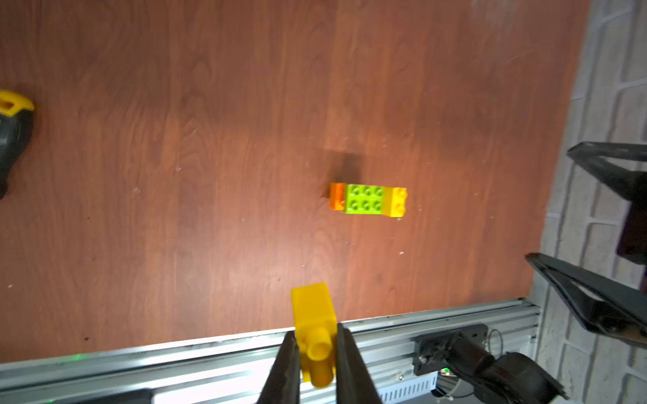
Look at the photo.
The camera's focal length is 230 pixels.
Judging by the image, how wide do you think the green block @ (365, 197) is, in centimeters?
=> approximately 3.3 cm
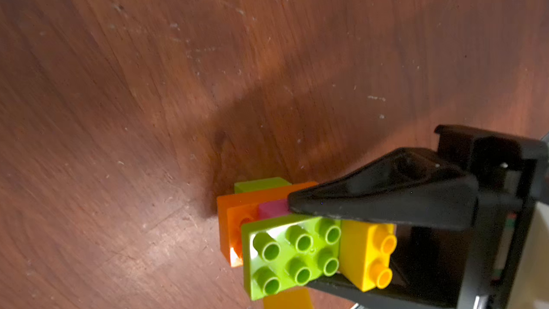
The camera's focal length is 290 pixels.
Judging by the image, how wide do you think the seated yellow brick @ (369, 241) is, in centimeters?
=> approximately 2.5 cm
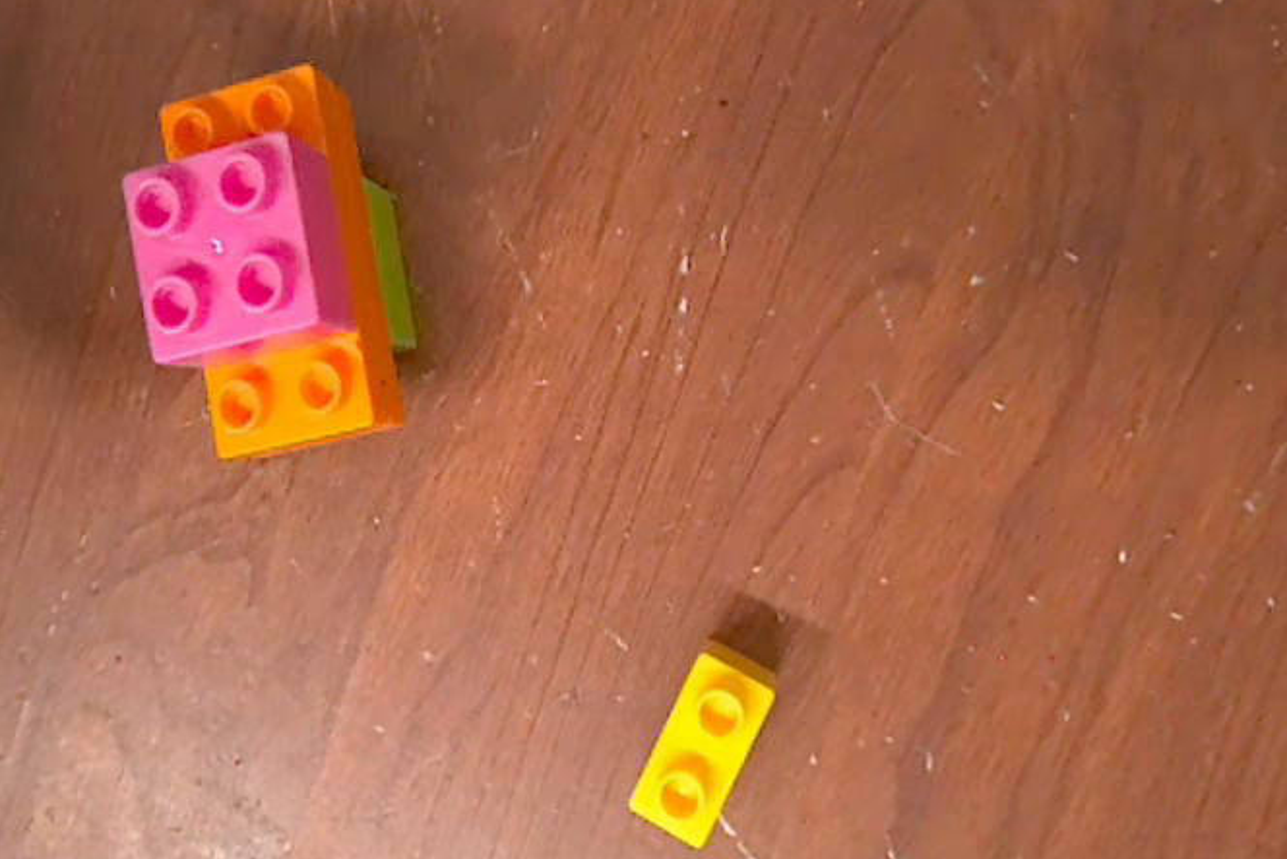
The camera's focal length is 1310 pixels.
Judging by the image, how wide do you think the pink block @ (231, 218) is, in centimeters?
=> approximately 3.6 cm
